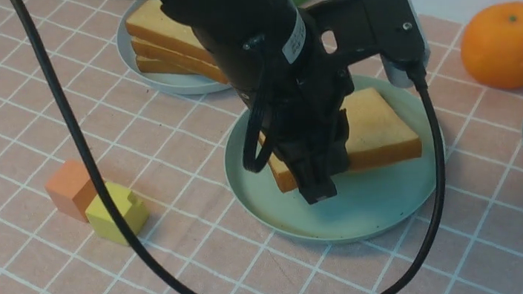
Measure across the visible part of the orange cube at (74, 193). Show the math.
True size ≈ 4.4 cm
Edges: (59, 168), (85, 211)
Apparent size = √((85 - 59)² + (211 - 168)²) = 50 px
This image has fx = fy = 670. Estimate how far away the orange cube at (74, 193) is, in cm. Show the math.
Distance from the camera = focal length · true size / apparent size = 670 · 4.4 / 50 = 59.0 cm
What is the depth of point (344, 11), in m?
0.42
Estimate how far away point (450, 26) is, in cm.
65.2
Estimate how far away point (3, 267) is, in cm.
54.9
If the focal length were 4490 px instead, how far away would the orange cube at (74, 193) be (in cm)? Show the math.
Distance from the camera = focal length · true size / apparent size = 4490 · 4.4 / 50 = 395.1 cm
